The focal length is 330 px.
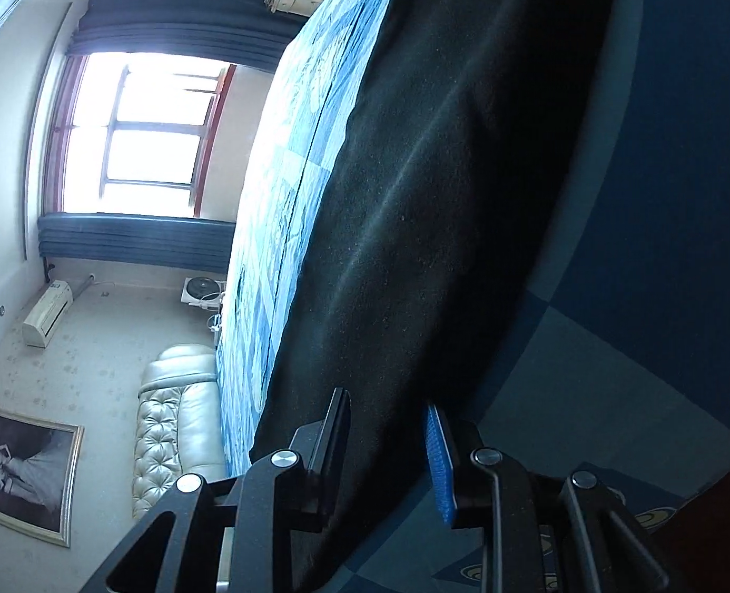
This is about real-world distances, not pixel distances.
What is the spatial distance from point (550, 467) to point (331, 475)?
0.234 ft

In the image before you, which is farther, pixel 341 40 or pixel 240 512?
pixel 341 40

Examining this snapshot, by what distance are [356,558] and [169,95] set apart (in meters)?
3.520

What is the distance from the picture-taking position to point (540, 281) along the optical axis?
0.080 meters

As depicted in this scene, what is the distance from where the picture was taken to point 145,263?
8.680ft

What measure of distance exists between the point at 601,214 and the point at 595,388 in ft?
0.160

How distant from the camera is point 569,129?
0.069 meters

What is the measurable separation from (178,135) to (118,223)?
1.010 m

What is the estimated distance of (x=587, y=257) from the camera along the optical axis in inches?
2.72

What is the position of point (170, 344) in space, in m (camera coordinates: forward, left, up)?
(2.313, 1.625, -0.366)

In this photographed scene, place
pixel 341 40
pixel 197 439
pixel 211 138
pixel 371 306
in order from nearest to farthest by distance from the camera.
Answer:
pixel 371 306 < pixel 341 40 < pixel 197 439 < pixel 211 138

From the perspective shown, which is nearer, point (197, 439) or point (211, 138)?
point (197, 439)

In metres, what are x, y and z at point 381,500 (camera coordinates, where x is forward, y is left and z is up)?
(0.130, -0.006, -0.095)

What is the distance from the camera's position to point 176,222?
8.635ft

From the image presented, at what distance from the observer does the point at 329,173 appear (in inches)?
9.44

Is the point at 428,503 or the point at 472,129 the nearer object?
the point at 472,129

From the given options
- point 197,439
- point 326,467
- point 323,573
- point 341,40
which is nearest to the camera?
point 326,467

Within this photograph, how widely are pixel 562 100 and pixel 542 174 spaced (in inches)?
1.00

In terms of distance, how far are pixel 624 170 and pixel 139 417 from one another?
210.4 cm

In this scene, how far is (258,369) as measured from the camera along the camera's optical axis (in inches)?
18.60

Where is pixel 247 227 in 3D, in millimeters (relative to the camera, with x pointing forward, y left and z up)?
(899, 347, 207)

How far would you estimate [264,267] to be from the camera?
494mm

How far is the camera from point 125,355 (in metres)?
2.017
